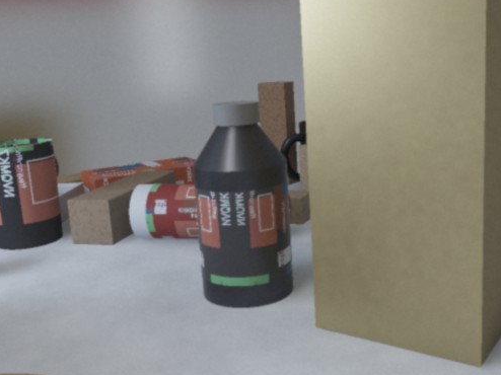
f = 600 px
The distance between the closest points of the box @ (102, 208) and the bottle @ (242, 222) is 5.6 in.
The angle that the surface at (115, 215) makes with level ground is 89 degrees.
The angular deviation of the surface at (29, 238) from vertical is 2 degrees.
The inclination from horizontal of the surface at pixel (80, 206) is 89 degrees.
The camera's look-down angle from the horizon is 12 degrees.
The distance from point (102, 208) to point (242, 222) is 8.0 in.
